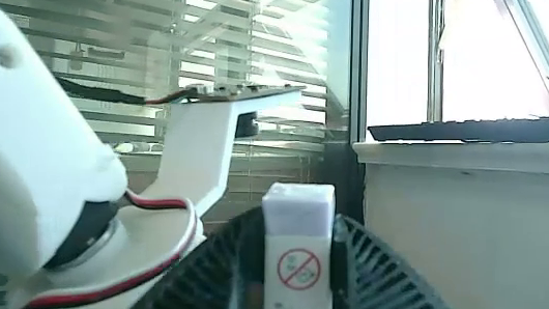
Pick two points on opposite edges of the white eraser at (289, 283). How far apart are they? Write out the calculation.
True span ~ 1.6 cm
Endpoints: (264, 283), (329, 283)
Apparent span = 329 - 264 = 65 px
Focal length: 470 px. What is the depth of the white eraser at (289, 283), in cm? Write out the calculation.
Distance = focal length * true span / apparent span = 470 * 1.6 / 65 = 11.6 cm
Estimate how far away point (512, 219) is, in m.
0.504
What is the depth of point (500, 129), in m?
0.484
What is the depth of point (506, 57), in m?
0.923
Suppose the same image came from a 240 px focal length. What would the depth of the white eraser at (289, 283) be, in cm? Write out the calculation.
Distance = focal length * true span / apparent span = 240 * 1.6 / 65 = 5.9 cm
